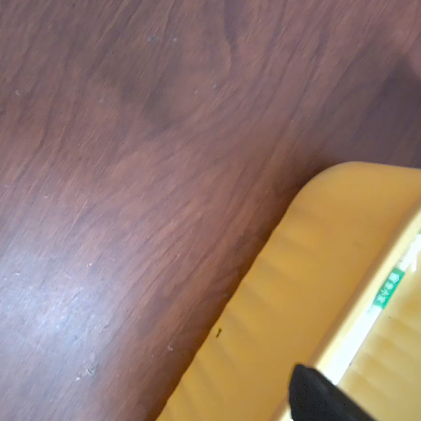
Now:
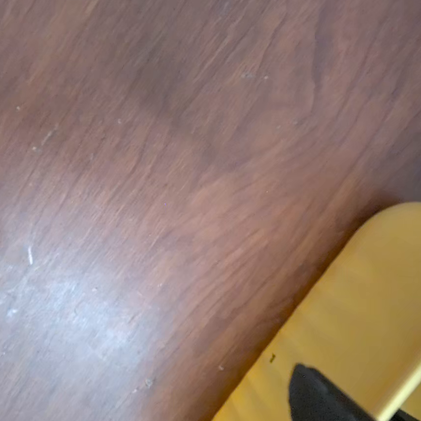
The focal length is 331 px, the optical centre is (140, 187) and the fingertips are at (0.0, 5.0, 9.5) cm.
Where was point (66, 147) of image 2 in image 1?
out of view
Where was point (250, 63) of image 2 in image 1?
[155, 25]
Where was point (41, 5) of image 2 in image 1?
out of view
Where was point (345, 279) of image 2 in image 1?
[287, 247]
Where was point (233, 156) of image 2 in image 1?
[151, 124]
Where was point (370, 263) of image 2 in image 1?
[310, 229]
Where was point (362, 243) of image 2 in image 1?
[301, 209]
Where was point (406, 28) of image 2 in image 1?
out of view
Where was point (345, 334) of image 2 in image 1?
[289, 303]
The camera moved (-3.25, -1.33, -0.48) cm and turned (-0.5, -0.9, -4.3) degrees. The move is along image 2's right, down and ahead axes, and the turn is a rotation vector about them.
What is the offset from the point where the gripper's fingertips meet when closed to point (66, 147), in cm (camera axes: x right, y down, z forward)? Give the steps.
Match in image 1: out of view, so can't triangulate
Estimated depth ≈ 12.4 cm
Right of the camera = (x - centre x) × depth / focal length = (66 - 140) × 12.4 / 331 = -2.8 cm
Down from the camera = (y - centre y) × depth / focal length = (147 - 187) × 12.4 / 331 = -1.5 cm
From the fingertips = (right, down, depth) - fingertips = (-2.8, -1.5, 12.4) - (0.0, 5.0, 9.5) = (-2.8, -6.5, 2.9) cm
Between the fingers? no
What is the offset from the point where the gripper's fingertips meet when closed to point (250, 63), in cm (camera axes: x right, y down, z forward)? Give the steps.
Match in image 1: (155, 25)
Lens distortion: small
Corrected for the turn = (155, 25) rotated by (0.5, 0.9, 4.3) degrees = (173, 23)
Disparity in x = 173 - 250 = -77 px
Pixels from centre = 173 - 140 = 33 px
Depth = (focal length × move right - pixels from centre × move ahead) / disparity = (331 × (-3.25) - 33 × (-0.48)) / (-77) = (-1075.75 - (-15.84)) / (-77) = -1059.91 / (-77) = 13.8 cm
Right of the camera ≈ 4.6 cm
Down from the camera ≈ -4.8 cm
From the fingertips = (right, down, depth) - fingertips = (4.6, -4.8, 13.8) - (0.0, 5.0, 9.5) = (4.6, -9.8, 4.3) cm
Between the fingers? no
